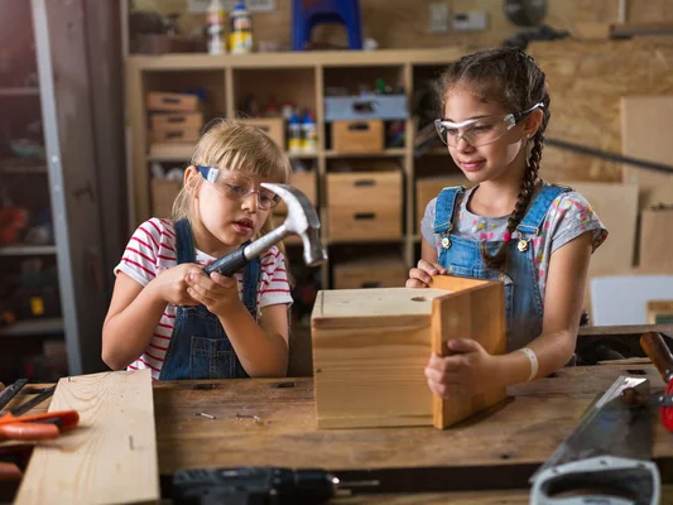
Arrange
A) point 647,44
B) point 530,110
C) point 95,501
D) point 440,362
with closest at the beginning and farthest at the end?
point 95,501
point 440,362
point 530,110
point 647,44

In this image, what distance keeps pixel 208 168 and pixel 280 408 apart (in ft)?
2.03

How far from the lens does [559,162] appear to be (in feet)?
13.9

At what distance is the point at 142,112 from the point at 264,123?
763mm

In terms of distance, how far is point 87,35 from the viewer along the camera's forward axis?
13.4 feet

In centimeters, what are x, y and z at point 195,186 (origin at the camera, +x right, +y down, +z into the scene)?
(-35, -16, 175)

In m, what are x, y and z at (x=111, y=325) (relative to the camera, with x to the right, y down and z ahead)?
(-0.51, 0.16, 1.61)

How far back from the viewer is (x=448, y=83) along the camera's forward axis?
1720 millimetres

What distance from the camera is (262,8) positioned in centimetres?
475

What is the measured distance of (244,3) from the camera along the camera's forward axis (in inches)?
183

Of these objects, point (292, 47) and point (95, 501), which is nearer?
point (95, 501)

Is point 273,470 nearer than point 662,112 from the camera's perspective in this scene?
Yes

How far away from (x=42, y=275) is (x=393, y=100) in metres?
2.32

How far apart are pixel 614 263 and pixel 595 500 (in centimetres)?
345

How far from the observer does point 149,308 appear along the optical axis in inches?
61.1

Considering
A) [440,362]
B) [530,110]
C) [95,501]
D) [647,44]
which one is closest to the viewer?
[95,501]

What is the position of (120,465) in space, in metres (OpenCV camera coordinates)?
(-0.32, 0.31, 1.05)

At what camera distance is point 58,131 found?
359 centimetres

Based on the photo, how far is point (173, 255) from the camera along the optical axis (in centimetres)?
179

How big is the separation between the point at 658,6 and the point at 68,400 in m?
4.63

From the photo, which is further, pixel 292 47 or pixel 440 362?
pixel 292 47

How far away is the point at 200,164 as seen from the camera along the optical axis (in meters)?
1.75

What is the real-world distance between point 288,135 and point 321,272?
907 millimetres
